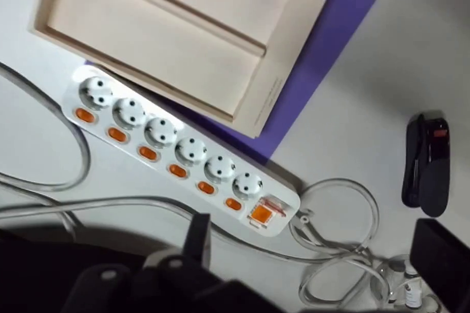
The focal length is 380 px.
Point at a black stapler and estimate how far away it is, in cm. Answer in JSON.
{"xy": [427, 178], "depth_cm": 47.2}
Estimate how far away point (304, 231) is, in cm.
53.8
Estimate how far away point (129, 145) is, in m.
0.471
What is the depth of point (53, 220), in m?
0.533
